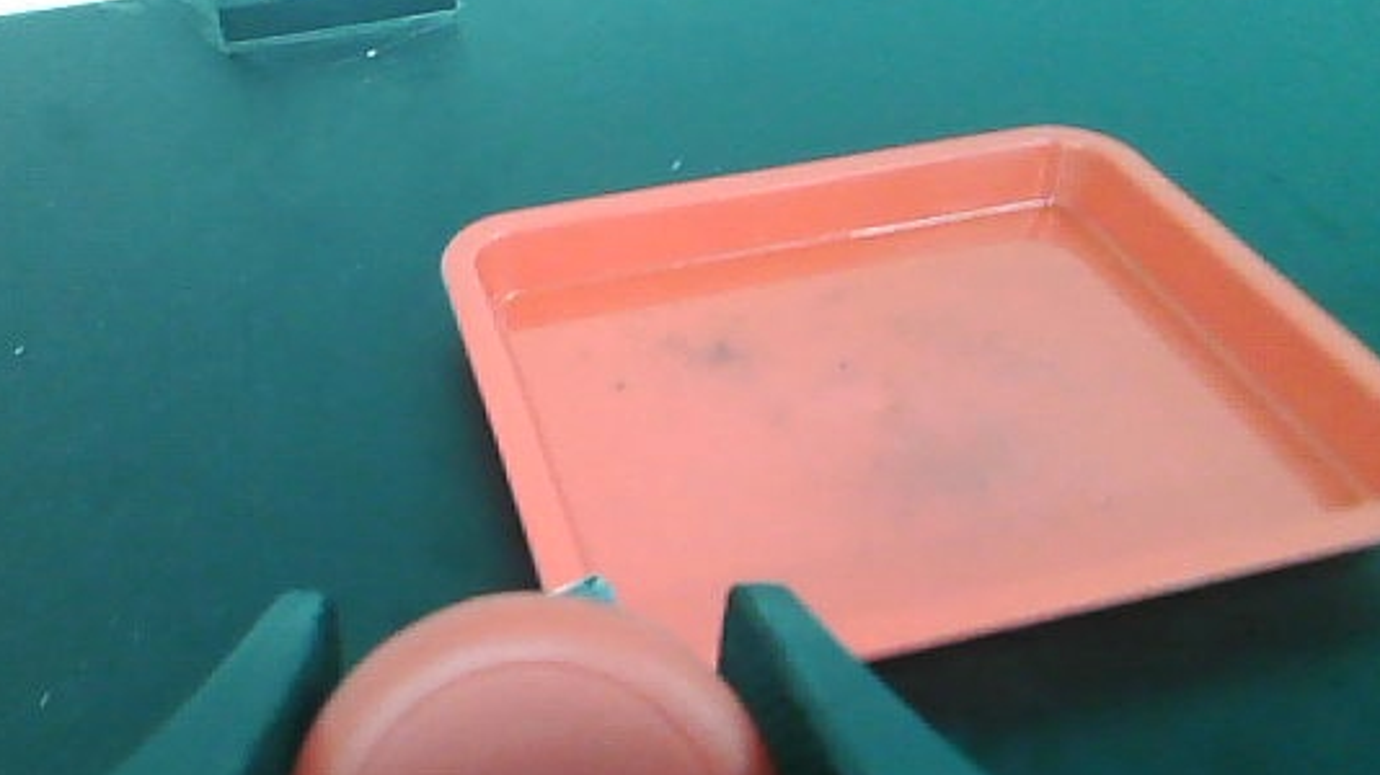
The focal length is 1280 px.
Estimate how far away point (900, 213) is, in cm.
61.4
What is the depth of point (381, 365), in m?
0.554
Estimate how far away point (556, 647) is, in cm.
9.7
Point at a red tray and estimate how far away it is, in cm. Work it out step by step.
Pixel: (957, 388)
Edge pixels: (506, 466), (1339, 327)
Apparent size = √((1339 - 506)² + (466 - 327)²) = 845 px
Real size ≈ 32.8 cm
Depth = focal length × real size / apparent size = 1280 × 32.8 / 845 = 49.7 cm
